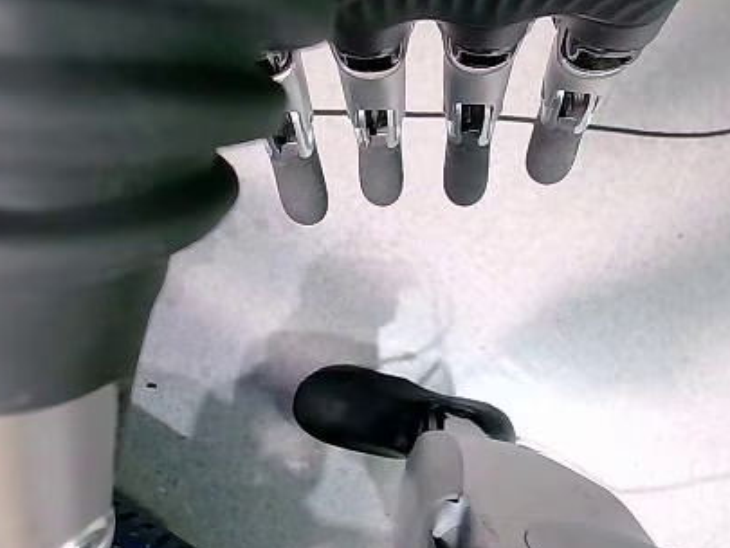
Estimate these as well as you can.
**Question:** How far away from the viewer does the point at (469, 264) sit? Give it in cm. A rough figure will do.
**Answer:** ~56 cm.

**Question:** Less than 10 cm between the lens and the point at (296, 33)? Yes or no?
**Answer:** Yes.

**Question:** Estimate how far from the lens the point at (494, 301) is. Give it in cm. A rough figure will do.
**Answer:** ~55 cm.

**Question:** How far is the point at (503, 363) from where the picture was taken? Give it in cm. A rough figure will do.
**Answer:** ~54 cm.

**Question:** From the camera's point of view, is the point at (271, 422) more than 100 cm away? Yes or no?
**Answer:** No.

